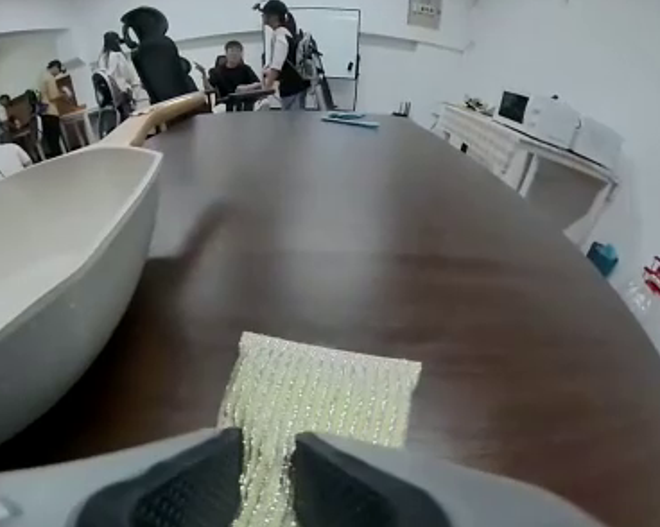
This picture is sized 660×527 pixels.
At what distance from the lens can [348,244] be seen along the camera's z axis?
0.259 metres

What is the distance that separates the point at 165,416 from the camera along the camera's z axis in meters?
0.110

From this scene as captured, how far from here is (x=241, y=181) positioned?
365mm

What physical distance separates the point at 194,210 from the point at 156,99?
128.8 centimetres

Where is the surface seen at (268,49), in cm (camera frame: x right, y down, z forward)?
(-71.7, -310.8, 338.0)

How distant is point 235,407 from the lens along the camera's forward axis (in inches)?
4.87

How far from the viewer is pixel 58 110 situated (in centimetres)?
268.3

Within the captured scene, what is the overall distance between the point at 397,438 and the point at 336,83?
15.206 feet

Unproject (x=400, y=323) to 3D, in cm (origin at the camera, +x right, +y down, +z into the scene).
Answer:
(5.0, 4.1, 19.0)

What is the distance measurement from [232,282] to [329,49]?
4.555 m

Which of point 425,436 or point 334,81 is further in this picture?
point 334,81

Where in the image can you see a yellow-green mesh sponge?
[302,422]

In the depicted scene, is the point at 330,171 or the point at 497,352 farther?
the point at 330,171

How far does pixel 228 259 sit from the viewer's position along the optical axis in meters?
0.223

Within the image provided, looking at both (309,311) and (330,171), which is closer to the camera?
(309,311)

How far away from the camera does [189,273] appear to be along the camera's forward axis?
0.202 meters

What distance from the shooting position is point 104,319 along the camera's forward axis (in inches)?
3.67

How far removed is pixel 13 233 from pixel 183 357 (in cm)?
25.7
